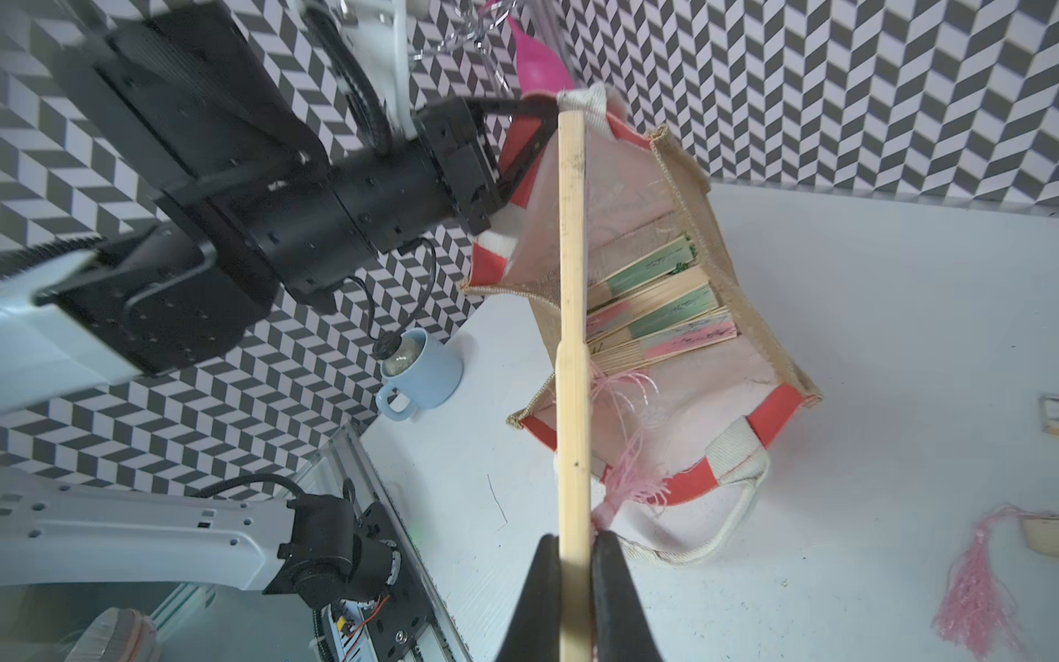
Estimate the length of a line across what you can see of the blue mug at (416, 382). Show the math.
Real size ≈ 13.9 cm
Edges: (396, 420), (439, 342)
Apparent size = √((439 - 396)² + (420 - 342)²) = 89 px
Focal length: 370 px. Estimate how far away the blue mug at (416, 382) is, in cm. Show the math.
Distance = focal length · real size / apparent size = 370 · 13.9 / 89 = 57.8 cm
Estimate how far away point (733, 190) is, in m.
0.596
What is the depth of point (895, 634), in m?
0.268
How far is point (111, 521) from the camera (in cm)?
28.6
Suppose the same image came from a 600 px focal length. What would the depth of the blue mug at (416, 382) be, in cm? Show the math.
Distance = focal length · real size / apparent size = 600 · 13.9 / 89 = 93.7 cm
